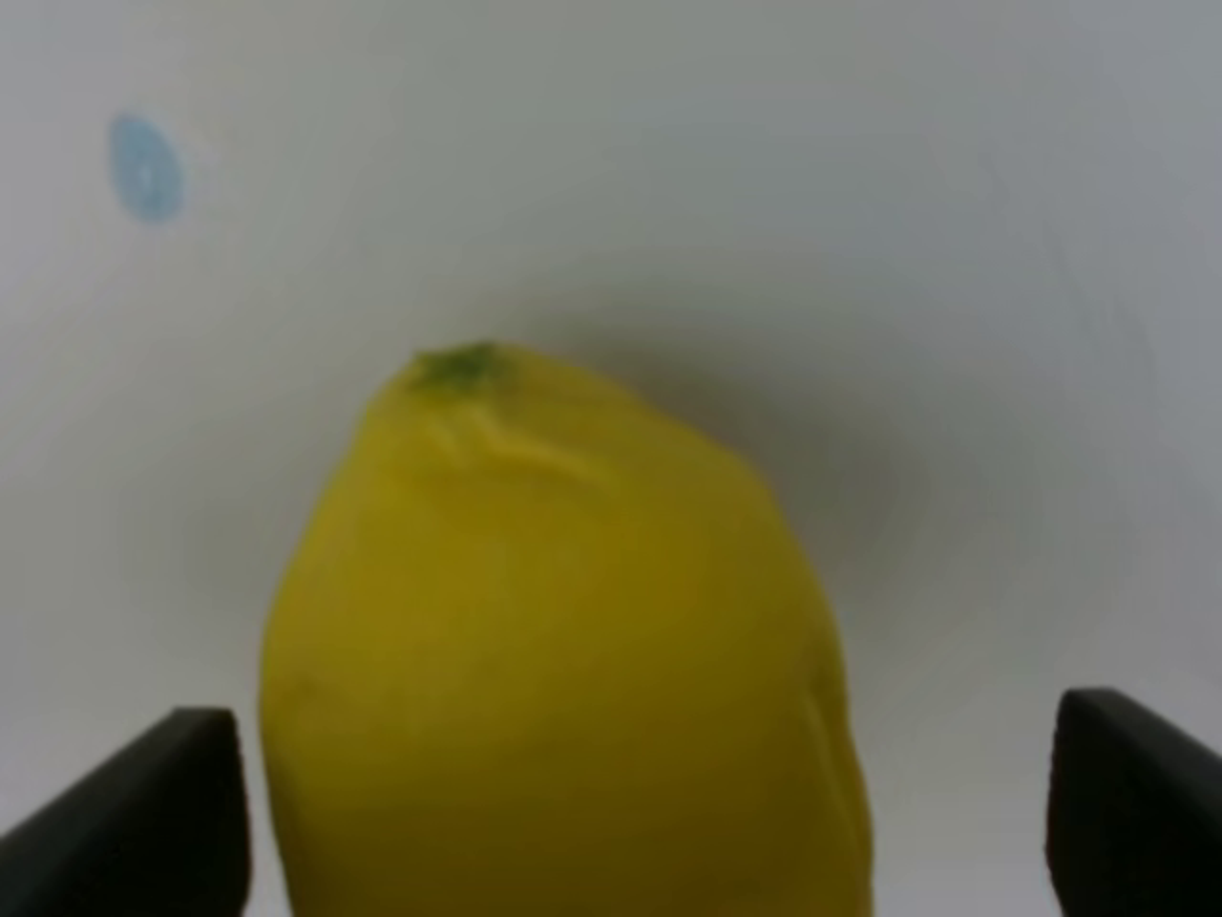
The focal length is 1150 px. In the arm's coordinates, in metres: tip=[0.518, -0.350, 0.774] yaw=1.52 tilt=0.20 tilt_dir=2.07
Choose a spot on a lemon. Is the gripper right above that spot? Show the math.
Lemon: pixel (566, 648)
Where the gripper would land: (654, 761)
Gap right in the image ≈ -0.011 m
Gap up in the image ≈ 0.019 m
Image right, in the arm's axes = (cos(yaw), sin(yaw)) = (cos(1.52), sin(1.52)) = (0.051, 0.999)
Image up, in the arm's axes = (-sin(yaw), cos(yaw)) = (-0.999, 0.051)
Move = gap right × image right + gap up × image up = -0.011 × (0.051, 0.999) + 0.019 × (-0.999, 0.051) = (-0.020, -0.010) m
New position = tip + move = (0.518, -0.350) + (-0.020, -0.010) = (0.498, -0.360) m
Length of the move = √((-0.020)² + (-0.010)²) = 0.022 m
Lined up (within 0.02 m)? 0.022 ≥ 0.02, so no
